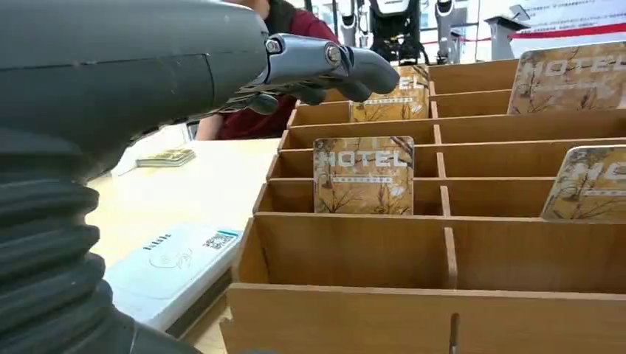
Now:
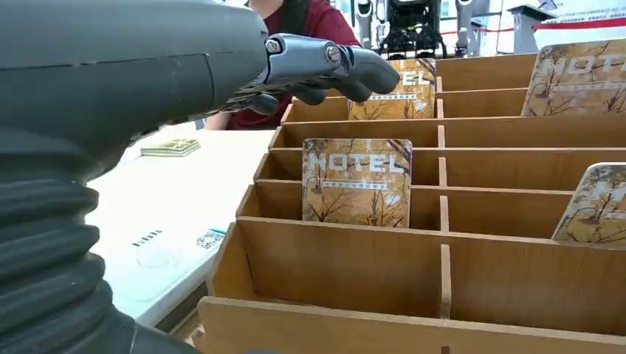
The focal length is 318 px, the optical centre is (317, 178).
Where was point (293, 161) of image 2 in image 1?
[301, 161]
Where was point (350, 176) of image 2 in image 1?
[358, 171]
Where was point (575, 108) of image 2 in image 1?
[553, 106]
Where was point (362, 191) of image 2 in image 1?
[369, 185]
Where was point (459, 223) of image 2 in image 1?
[458, 210]
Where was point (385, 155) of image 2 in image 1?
[390, 151]
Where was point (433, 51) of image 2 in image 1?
[416, 60]
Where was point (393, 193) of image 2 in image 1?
[397, 185]
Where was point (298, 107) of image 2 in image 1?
[302, 112]
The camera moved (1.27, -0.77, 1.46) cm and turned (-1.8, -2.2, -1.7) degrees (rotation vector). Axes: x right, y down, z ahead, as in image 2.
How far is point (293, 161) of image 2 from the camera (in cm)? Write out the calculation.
Same point in image 1: (301, 161)
Lens distortion: small
With the camera's turn undone = (301, 161) rotated by (1.8, 2.2, 1.7) degrees = (314, 151)
Shift in x = 314 - 293 = 21 px
Pixels from centre = 314 - 317 = -3 px
Depth = (focal length * move right - pixels from centre * move ahead) / shift = (318 * 1.27 - (-3) * 1.46) / 21 = (403.86 - (-4.38)) / 21 = 408.24 / 21 = 19.4 cm
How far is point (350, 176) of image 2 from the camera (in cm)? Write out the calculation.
Same point in image 1: (358, 171)
Lens distortion: small
With the camera's turn undone = (358, 171) rotated by (1.8, 2.2, 1.7) degrees = (371, 162)
Shift in x = 371 - 350 = 21 px
Pixels from centre = 371 - 317 = 54 px
Depth = (focal length * move right - pixels from centre * move ahead) / shift = (318 * 1.27 - 54 * 1.46) / 21 = (403.86 - 78.84) / 21 = 325.02 / 21 = 15.5 cm
